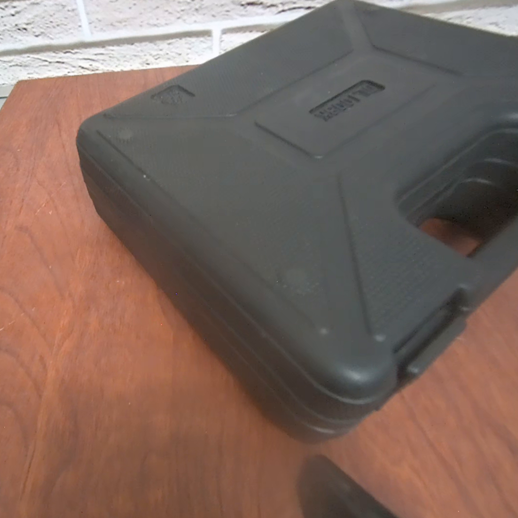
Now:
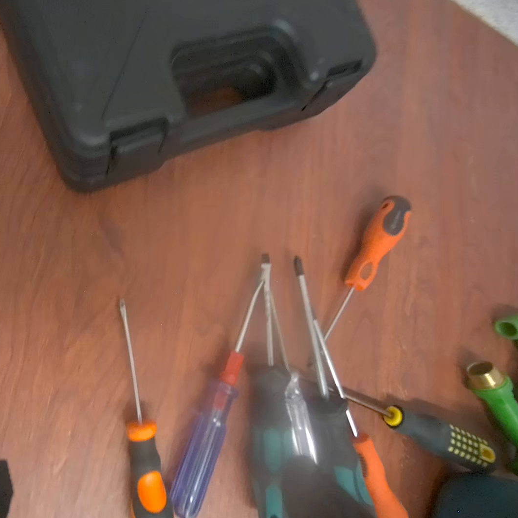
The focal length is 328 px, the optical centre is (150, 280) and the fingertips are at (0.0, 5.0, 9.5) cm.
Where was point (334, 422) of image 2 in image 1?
out of view
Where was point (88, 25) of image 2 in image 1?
[276, 223]
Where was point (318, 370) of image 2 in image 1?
out of view
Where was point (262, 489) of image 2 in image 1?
out of view
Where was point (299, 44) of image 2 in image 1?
out of view
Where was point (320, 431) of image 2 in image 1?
out of view
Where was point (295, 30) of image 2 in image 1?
out of view
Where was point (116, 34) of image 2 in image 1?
[316, 218]
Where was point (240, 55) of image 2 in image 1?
[457, 173]
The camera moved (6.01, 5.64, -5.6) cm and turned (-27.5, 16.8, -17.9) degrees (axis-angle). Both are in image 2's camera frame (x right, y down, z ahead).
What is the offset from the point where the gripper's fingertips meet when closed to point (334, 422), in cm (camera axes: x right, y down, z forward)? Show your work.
In image 1: out of view, so can't triangulate
Depth: about 23.6 cm
Right of the camera: about 13.3 cm
Down from the camera: about 9.6 cm
From the fingertips = (right, down, depth) - fingertips = (13.3, 9.6, 23.6) - (0.0, 5.0, 9.5) = (13.3, 4.6, 14.1) cm
Between the fingers? no
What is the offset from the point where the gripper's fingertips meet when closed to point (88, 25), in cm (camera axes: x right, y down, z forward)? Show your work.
In image 1: (276, 223)
Lens distortion: small
With the camera's turn undone = (276, 223) rotated by (27.5, -16.8, 17.9) degrees = (226, 81)
Shift in x = 226 - 88 = 138 px
Pixels from centre = 226 - 150 = 76 px
Depth = (focal length * move right - pixels from centre * move ahead) / shift = (328 * 6.01 - 76 * (-5.6)) / 138 = (1971.28 - (-425.6)) / 138 = 2396.88 / 138 = 17.4 cm
Right of the camera: about -3.3 cm
Down from the camera: about -12.7 cm
From the fingertips = (right, down, depth) - fingertips = (-3.3, -12.7, 17.4) - (0.0, 5.0, 9.5) = (-3.3, -17.7, 7.9) cm
Between the fingers? no
